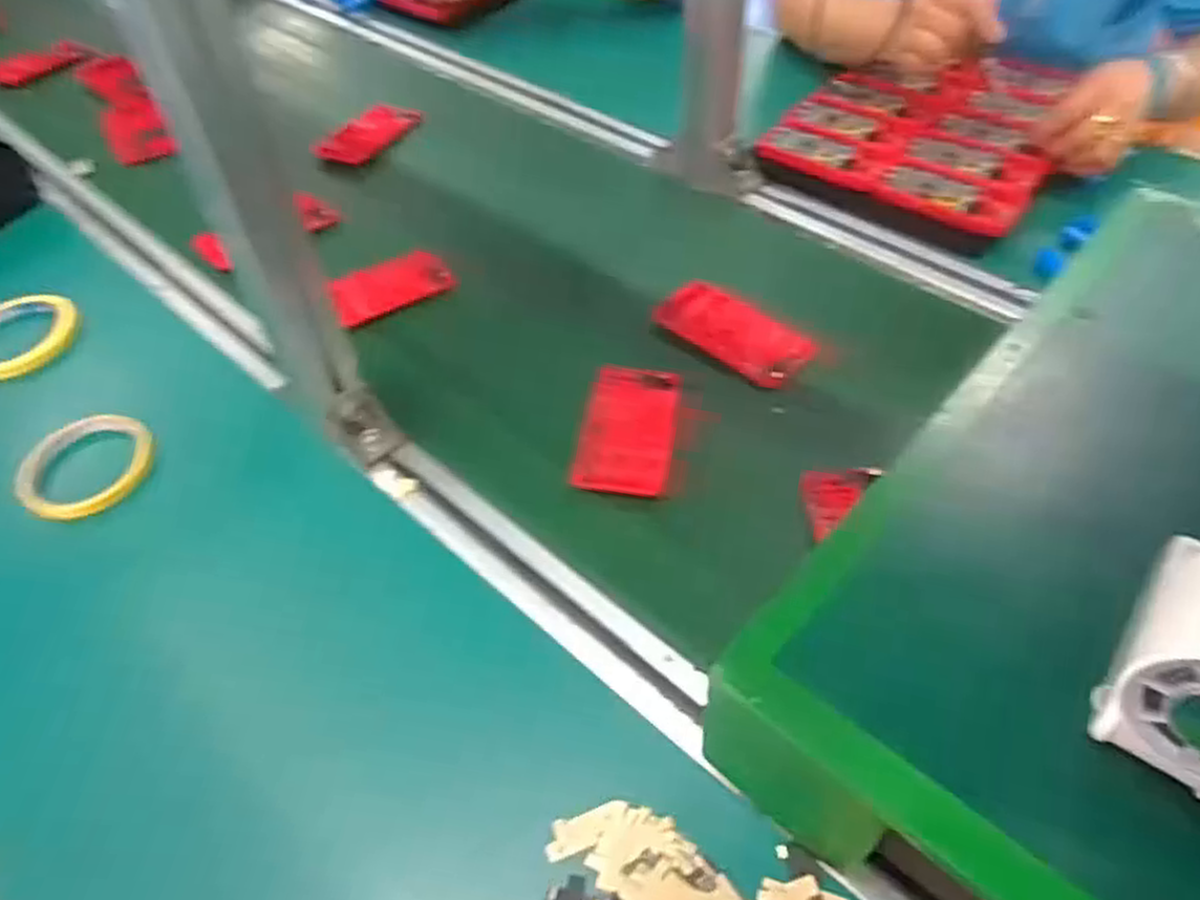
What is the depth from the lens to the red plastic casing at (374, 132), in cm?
88.0
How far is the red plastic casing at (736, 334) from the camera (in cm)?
65.1
